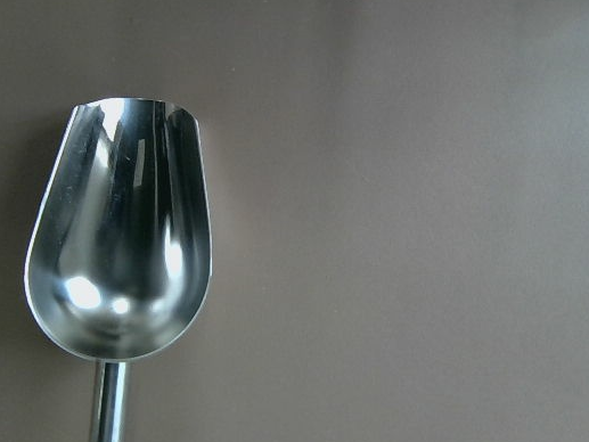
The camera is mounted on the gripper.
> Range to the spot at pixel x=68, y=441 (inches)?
12.5 in
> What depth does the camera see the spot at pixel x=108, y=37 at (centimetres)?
30.3 cm
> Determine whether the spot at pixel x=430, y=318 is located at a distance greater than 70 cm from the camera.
no
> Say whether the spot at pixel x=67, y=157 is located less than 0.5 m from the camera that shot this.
yes
